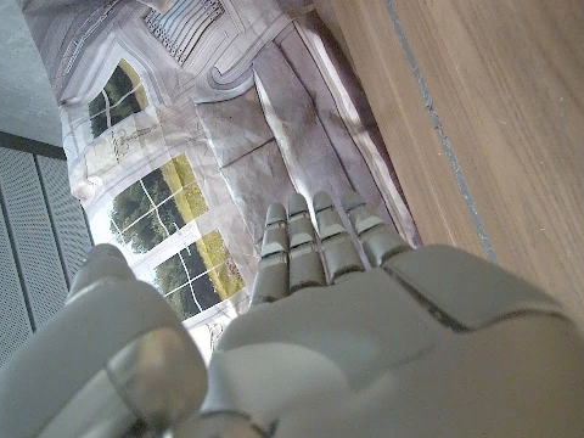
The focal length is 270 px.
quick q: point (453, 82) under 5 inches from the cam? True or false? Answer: False
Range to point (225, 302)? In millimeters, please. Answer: 621 millimeters
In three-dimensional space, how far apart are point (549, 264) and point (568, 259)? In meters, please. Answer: 0.024 meters
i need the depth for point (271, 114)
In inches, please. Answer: 25.9 inches
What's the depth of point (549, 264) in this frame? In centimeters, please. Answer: 22.9 centimeters
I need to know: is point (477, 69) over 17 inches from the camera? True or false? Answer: False
